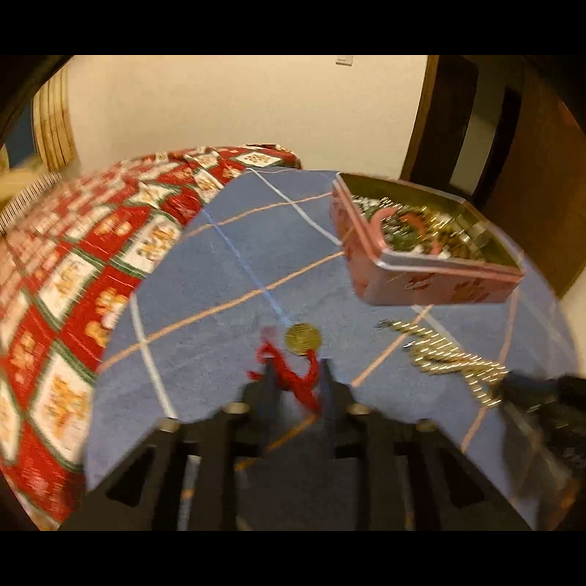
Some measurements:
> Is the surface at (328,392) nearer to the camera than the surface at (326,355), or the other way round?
surface at (328,392)
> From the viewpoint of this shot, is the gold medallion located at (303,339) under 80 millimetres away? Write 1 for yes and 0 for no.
0
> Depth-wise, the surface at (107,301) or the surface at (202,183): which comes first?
surface at (107,301)
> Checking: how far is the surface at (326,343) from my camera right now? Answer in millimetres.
138
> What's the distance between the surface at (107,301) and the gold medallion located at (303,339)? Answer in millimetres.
176
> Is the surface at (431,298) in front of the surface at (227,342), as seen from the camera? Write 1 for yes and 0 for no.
0
